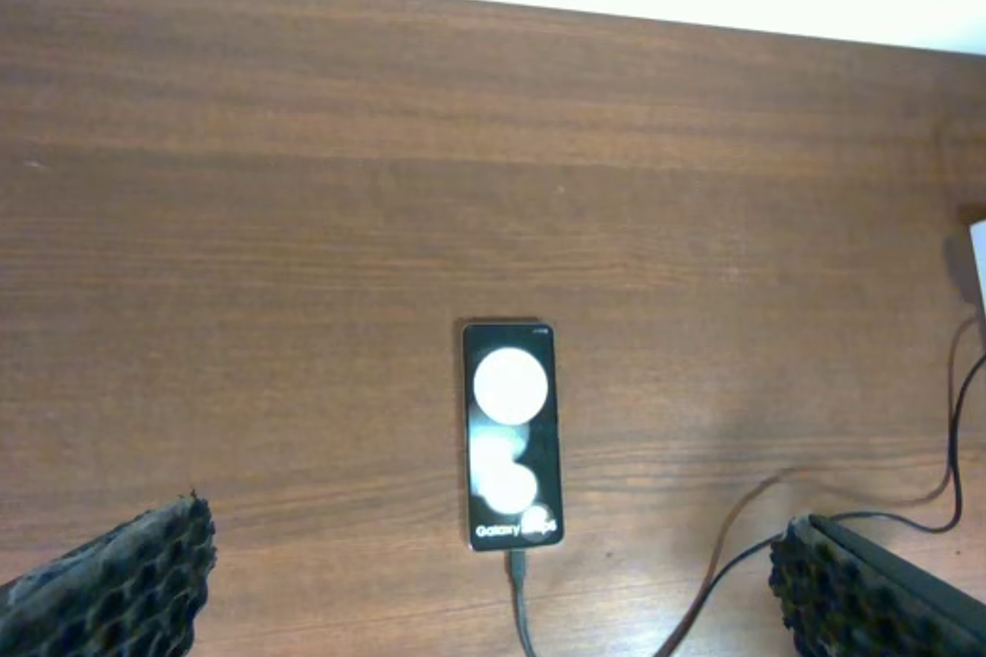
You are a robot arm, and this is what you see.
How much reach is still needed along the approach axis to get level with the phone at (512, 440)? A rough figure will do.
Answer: ~0.30 m
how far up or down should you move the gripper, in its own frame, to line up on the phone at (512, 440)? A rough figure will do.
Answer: 0.20 m down
